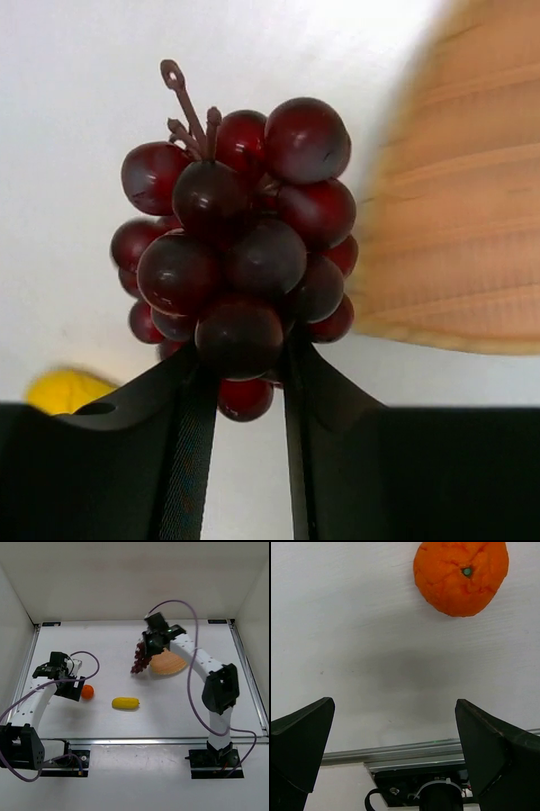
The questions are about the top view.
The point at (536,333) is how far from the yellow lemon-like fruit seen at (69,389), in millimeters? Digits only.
307
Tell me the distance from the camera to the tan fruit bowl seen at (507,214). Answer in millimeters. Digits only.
243
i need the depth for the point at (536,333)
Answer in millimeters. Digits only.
247
